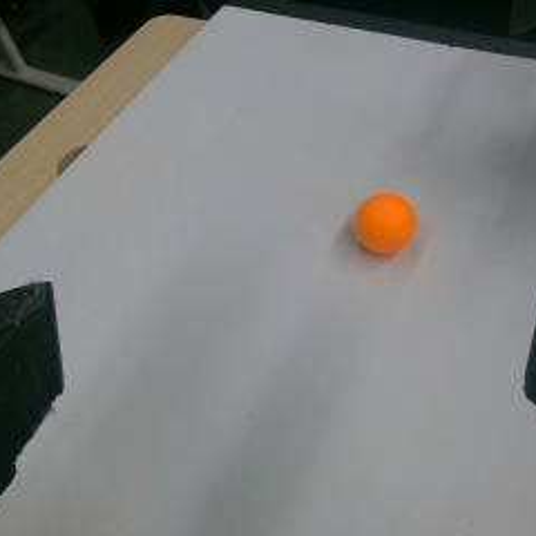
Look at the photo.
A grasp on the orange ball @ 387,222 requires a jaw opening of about 37 millimetres.
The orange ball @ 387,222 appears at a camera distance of 306 millimetres.
